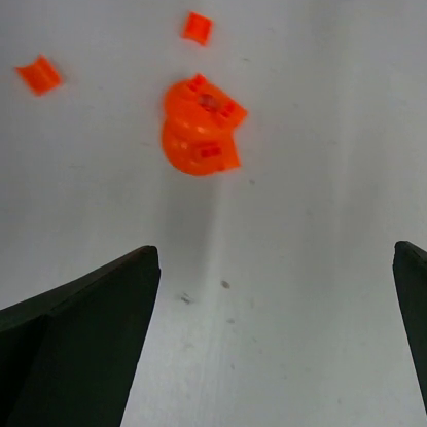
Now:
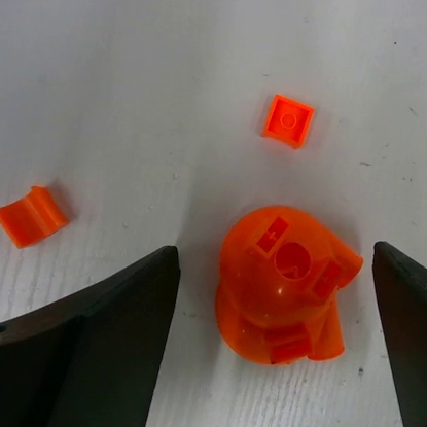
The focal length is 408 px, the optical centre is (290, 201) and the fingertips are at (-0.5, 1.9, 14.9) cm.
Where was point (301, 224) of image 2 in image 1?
[211, 84]
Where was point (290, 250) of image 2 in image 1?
[205, 97]
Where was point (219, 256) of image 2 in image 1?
[160, 108]
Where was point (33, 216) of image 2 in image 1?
[39, 76]
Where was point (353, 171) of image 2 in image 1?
[239, 62]
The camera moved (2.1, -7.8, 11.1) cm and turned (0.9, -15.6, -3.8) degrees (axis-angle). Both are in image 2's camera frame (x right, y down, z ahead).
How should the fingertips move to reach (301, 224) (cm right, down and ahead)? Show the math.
In image 1: (211, 84)
Lens distortion: small
Corrected for the turn = (211, 84) rotated by (-0.9, 15.6, 3.8) degrees = (331, 91)
Disparity in y = 91 − 224 = -133 px
Pixels from centre = 91 − 201 = -110 px
Depth = (focal length × move down − pixels from centre × move ahead) / disparity = (408 × (-7.8) − (-110) × 11.1) / (-133) = (-3182.4 − (-1221)) / (-133) = -1961.4 / (-133) = 14.7 cm
Right of the camera = (x − centre x) × depth / focal length = (301 − 290) × 14.7 / 408 = 0.4 cm
Down from the camera = (y − centre y) × depth / focal length = (224 − 201) × 14.7 / 408 = 0.8 cm
From the fingertips = (right, down, depth) − fingertips = (0.4, 0.8, 14.7) − (-0.5, 1.9, 14.9) = (0.9, -1.1, -0.2) cm
Between the fingers? maybe
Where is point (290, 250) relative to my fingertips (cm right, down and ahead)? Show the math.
In image 1: (205, 97)
Lens distortion: small
Corrected for the turn = (205, 97) rotated by (-0.9, 15.6, 3.8) degrees = (324, 104)
Disparity in y = 104 − 250 = -146 px
Pixels from centre = 104 − 201 = -97 px
Depth = (focal length × move down − pixels from centre × move ahead) / disparity = (408 × (-7.8) − (-97) × 11.1) / (-146) = (-3182.4 − (-1076.7)) / (-146) = -2105.7 / (-146) = 14.4 cm
Right of the camera = (x − centre x) × depth / focal length = (290 − 290) × 14.4 / 408 = 0.0 cm
Down from the camera = (y − centre y) × depth / focal length = (250 − 201) × 14.4 / 408 = 1.7 cm
From the fingertips = (right, down, depth) − fingertips = (0.0, 1.7, 14.4) − (-0.5, 1.9, 14.9) = (0.5, -0.2, -0.5) cm
Between the fingers? yes
